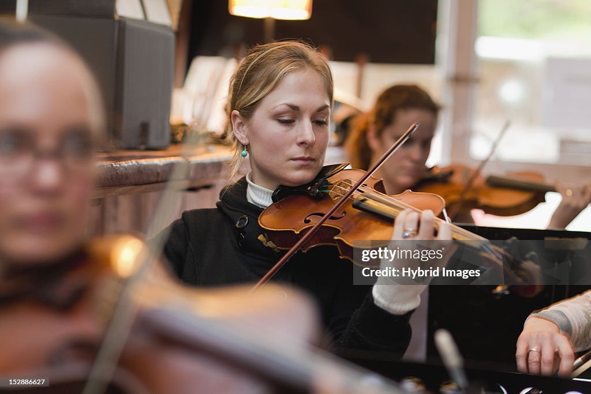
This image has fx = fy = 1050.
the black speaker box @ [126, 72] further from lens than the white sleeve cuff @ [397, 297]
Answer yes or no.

yes

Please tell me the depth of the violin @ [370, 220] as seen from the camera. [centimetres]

167.4cm

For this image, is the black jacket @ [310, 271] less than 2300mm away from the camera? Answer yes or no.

yes

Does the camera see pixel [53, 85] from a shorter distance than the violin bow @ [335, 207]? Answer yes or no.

yes

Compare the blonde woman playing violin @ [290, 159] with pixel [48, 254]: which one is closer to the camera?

pixel [48, 254]

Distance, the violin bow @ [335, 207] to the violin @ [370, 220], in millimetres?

75mm

